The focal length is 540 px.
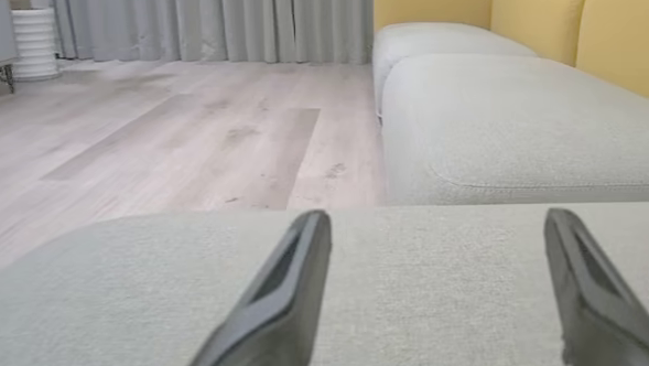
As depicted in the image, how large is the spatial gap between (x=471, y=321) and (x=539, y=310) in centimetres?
4.4

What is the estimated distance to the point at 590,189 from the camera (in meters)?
0.638

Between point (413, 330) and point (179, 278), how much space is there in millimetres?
173

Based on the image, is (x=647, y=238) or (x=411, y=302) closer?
(x=411, y=302)

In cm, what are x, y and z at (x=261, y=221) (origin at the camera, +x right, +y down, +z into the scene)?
(-5.1, 3.3, 48.0)

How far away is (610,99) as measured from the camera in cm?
96.0

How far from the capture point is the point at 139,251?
0.440 m

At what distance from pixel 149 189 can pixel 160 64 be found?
226.8cm

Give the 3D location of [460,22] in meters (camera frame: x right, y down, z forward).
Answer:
(0.710, -0.850, 2.771)

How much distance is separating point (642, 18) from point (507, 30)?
47.27 inches

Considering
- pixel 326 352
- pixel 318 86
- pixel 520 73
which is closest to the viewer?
pixel 326 352

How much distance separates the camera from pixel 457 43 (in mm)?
1868

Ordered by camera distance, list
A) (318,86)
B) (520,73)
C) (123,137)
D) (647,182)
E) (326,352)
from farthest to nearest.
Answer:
(318,86)
(123,137)
(520,73)
(647,182)
(326,352)

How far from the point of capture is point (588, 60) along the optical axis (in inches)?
59.49

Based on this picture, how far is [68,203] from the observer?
1570mm

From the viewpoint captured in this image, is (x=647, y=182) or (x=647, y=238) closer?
(x=647, y=238)

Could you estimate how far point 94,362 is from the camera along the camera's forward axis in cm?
32.0

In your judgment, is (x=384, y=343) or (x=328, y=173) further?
(x=328, y=173)

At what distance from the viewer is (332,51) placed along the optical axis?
3.773m

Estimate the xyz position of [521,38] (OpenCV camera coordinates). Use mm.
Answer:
(807, -603, 2120)

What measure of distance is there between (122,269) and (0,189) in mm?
1469

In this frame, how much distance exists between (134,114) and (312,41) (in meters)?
1.625

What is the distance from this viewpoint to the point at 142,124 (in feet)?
7.599
